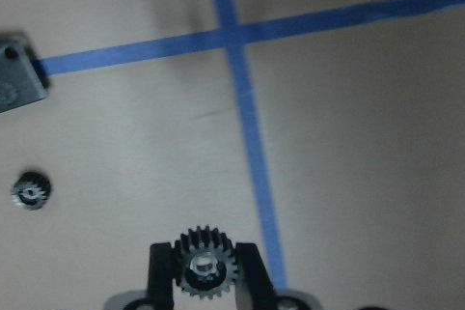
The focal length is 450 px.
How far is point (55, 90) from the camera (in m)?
0.248
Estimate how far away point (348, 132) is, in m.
0.237
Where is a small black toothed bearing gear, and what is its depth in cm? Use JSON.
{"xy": [32, 189], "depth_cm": 26.7}
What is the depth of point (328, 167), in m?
0.247
